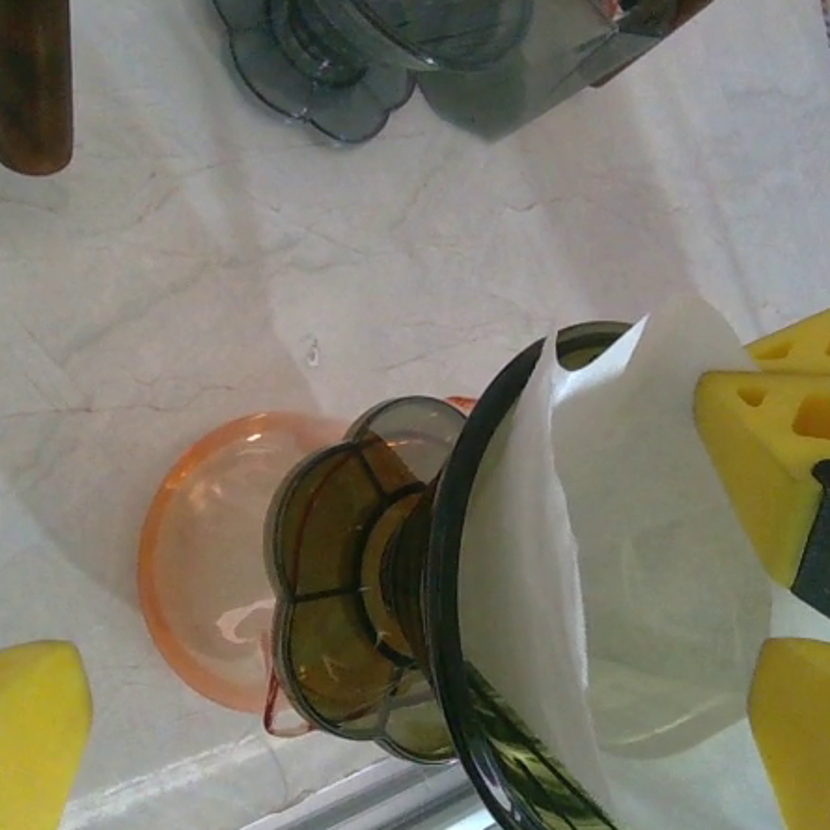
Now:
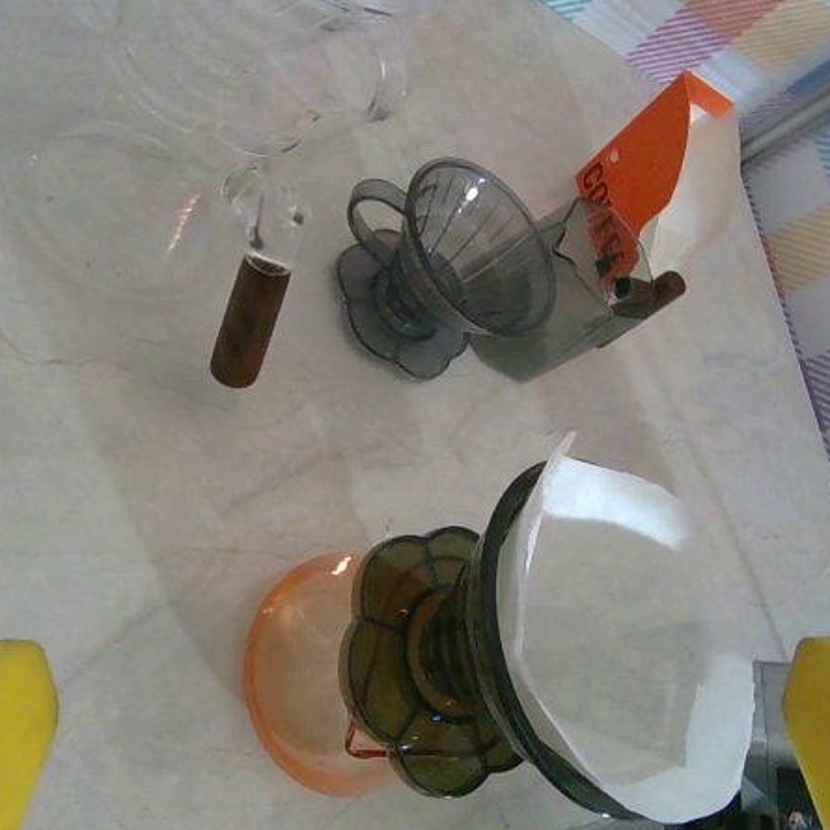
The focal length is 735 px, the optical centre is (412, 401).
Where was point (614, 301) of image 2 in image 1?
[619, 14]
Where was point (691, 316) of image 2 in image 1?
[714, 38]
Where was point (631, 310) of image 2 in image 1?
[642, 26]
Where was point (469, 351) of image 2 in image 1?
[416, 99]
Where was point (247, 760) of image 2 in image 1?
[134, 673]
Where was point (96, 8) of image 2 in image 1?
out of view
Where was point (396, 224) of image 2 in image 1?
out of view
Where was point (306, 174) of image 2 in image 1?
out of view
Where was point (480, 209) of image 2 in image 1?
out of view
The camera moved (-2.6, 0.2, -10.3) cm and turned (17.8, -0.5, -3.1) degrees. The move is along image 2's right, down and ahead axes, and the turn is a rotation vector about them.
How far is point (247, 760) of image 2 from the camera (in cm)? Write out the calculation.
Match in image 1: (134, 673)
Lens distortion: small
With the camera's turn undone = (134, 673) rotated by (-17.8, 0.5, 3.1) degrees = (66, 956)
Shift in y = 956 − 760 = 196 px
Pixels from centre = 956 − 401 = 555 px
Depth = (focal length × move down − pixels from centre × move ahead) / shift = (735 × 0.2 − 555 × (-10.3)) / 196 = (147 − (-5716.5)) / 196 = 5863.5 / 196 = 29.9 cm
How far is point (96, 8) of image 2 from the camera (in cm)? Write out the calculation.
Match in image 1: out of view, so can't triangulate
Depth ≈ 38.7 cm
